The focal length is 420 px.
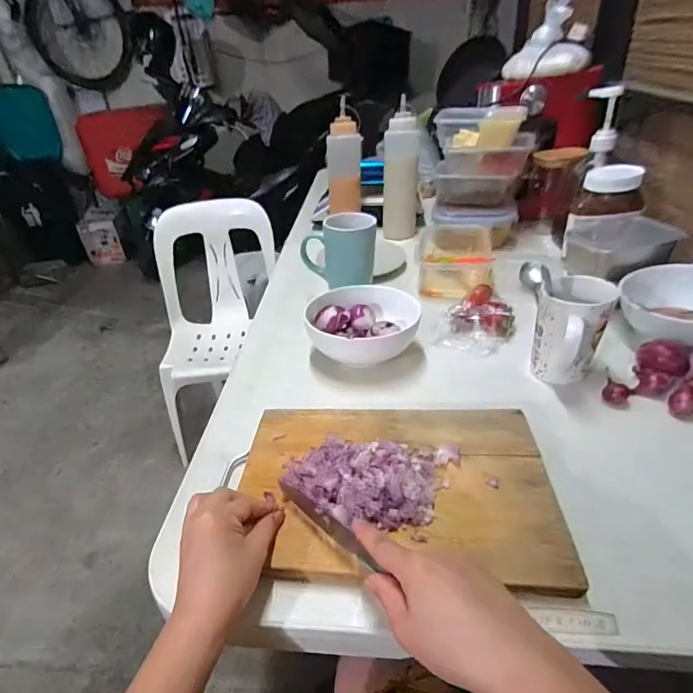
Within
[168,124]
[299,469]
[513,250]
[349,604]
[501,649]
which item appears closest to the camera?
[501,649]

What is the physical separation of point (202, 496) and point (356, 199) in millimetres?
860

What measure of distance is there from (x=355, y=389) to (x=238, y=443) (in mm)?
188

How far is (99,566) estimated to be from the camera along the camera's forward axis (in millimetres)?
1091

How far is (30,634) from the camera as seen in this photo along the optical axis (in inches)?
36.42

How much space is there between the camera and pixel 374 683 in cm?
47.8

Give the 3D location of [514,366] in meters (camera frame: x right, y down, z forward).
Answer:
(0.240, 0.036, 0.638)

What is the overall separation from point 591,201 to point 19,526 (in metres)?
1.719

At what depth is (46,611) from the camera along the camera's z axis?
0.977 meters

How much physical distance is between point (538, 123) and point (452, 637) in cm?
107.1

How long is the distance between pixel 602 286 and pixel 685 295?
0.623 feet

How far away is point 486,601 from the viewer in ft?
0.821

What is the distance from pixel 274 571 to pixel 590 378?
0.464 meters

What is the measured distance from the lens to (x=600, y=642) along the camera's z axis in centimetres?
31.8

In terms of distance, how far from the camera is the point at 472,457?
45.1 cm

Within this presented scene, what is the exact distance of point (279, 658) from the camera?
0.905 metres

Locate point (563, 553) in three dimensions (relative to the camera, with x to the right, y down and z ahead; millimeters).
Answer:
(180, 176, 353)

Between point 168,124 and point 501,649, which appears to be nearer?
point 501,649

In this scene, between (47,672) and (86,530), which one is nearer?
(47,672)

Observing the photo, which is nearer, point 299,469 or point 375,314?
point 299,469

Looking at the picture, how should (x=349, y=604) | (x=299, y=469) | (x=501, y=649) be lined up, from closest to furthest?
(x=501, y=649) < (x=349, y=604) < (x=299, y=469)

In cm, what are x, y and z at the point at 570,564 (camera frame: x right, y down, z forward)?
(18.2, 18.2, 34.7)

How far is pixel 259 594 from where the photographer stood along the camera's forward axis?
344mm
